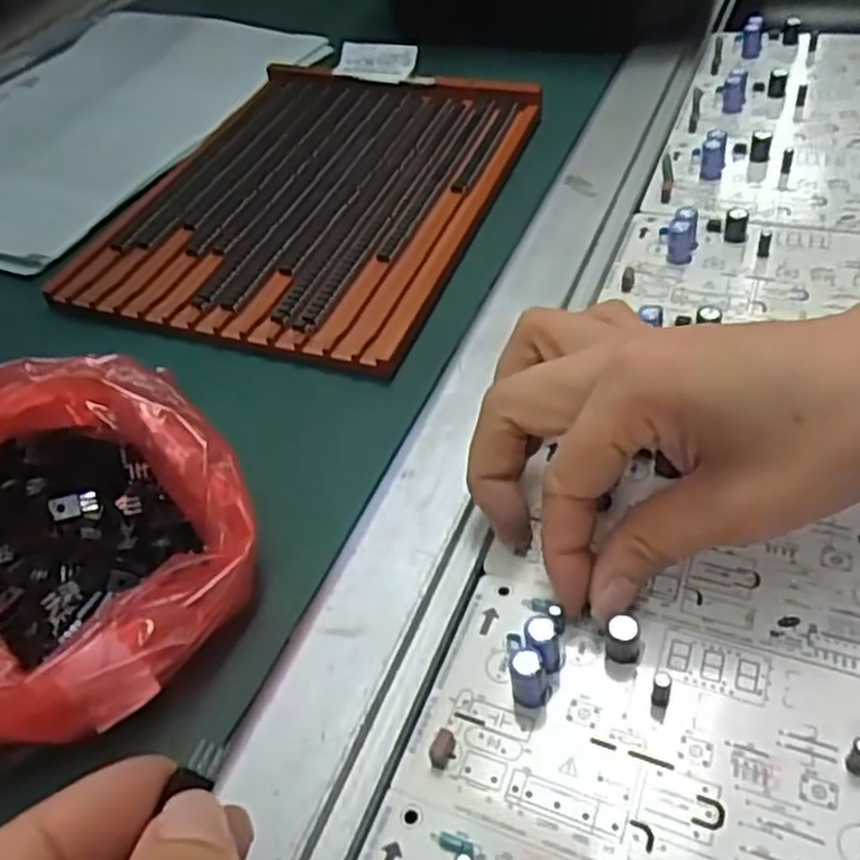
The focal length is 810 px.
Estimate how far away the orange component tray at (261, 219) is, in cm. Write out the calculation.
Edges: (44, 290), (539, 89)
Real span: about 29.0 cm
Span in the image = sqrt((539 - 44)^2 + (290 - 89)^2) = 534 px
Depth = focal length * real span / span in the image = 810 * 29.0 / 534 = 44.0 cm
